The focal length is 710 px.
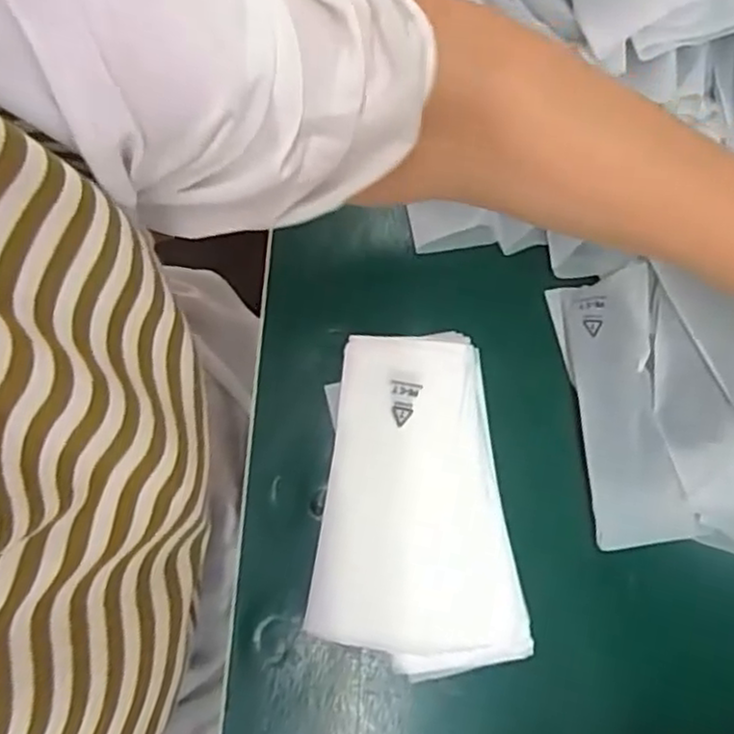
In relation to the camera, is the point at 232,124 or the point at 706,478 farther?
the point at 706,478

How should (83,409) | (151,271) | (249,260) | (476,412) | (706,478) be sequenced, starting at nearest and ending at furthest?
1. (83,409)
2. (151,271)
3. (706,478)
4. (476,412)
5. (249,260)

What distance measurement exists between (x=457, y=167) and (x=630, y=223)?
0.081 m

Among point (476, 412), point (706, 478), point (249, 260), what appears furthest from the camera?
point (249, 260)

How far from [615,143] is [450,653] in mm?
269

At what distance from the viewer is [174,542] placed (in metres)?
0.306

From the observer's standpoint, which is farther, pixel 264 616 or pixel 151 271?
pixel 264 616

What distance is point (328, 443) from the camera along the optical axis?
41.6 cm

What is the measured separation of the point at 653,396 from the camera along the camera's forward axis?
0.391 metres

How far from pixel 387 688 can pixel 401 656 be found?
1.8 centimetres

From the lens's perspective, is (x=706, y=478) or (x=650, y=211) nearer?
(x=650, y=211)

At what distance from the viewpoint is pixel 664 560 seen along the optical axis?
40.6 centimetres

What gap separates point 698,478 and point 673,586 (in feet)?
0.249

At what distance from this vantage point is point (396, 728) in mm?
379

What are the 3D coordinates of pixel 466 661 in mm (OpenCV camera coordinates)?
(54, 159, 384)

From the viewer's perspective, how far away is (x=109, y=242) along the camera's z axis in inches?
10.08

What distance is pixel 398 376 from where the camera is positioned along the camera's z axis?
0.414 meters

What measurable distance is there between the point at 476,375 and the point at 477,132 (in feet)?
0.502

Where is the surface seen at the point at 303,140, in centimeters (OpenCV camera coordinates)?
(-2.4, -8.6, 27.0)

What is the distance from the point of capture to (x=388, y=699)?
382mm

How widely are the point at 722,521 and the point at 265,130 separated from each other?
303 millimetres

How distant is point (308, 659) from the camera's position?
0.386 meters

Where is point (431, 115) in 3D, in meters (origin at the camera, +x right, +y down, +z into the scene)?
(0.028, -0.108, 0.307)
